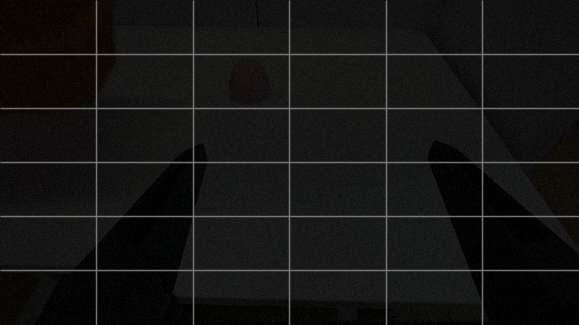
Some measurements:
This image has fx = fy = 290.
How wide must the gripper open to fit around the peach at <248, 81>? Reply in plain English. About 2.4 inches.
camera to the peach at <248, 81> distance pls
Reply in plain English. Estimated at 17.2 inches.
